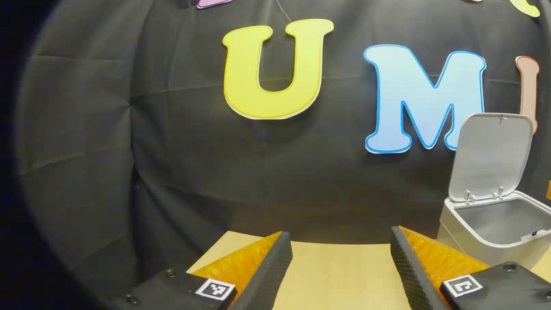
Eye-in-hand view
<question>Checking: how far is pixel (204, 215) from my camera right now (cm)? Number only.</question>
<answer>74</answer>
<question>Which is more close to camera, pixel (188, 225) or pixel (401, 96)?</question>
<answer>pixel (401, 96)</answer>
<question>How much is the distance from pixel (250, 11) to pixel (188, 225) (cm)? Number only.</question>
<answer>88</answer>
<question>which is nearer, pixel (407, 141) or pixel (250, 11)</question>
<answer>pixel (407, 141)</answer>
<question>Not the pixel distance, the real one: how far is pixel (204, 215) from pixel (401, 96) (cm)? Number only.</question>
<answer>76</answer>
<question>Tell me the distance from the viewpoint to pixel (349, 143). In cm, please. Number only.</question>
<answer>54</answer>
